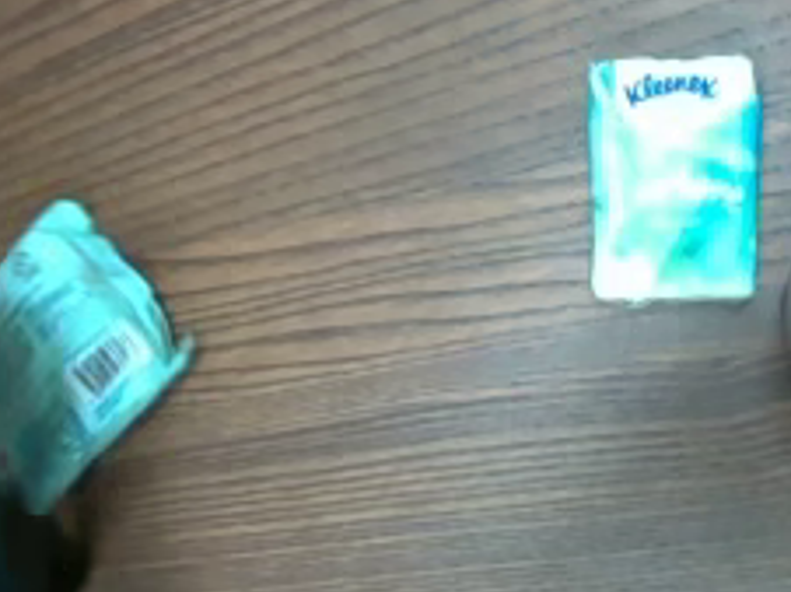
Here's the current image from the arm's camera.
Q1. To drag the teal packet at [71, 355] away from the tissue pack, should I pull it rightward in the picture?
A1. No

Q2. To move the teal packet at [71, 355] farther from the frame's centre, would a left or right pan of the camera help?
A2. Right

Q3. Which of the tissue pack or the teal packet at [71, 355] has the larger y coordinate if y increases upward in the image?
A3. The tissue pack

